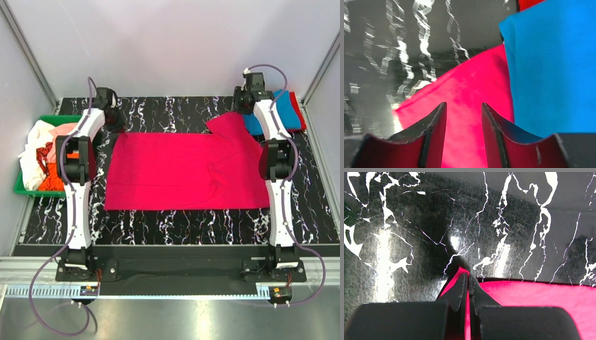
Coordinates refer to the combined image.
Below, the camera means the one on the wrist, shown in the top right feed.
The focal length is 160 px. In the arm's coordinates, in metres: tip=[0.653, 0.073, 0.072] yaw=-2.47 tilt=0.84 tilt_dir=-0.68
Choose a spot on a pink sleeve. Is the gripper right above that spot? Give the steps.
Pink sleeve: at (467, 87)
Spot straight below the gripper: (473, 97)
Gap right in the image ≈ -0.007 m
Gap up in the image ≈ 0.013 m
Image right, in the arm's axes = (cos(yaw), sin(yaw)) = (cos(-2.47), sin(-2.47)) = (-0.783, -0.622)
Image up, in the arm's axes = (-sin(yaw), cos(yaw)) = (0.622, -0.783)
Move = gap right * image right + gap up * image up = -0.007 * (-0.783, -0.622) + 0.013 * (0.622, -0.783) = (0.014, -0.006) m
Target = tip + move = (0.653, 0.073) + (0.014, -0.006) = (0.667, 0.067) m
Length of the move = sqrt(0.014^2 + (-0.006)^2) = 0.015 m
Lined up (within 0.02 m)? 0.015 < 0.02, so yes
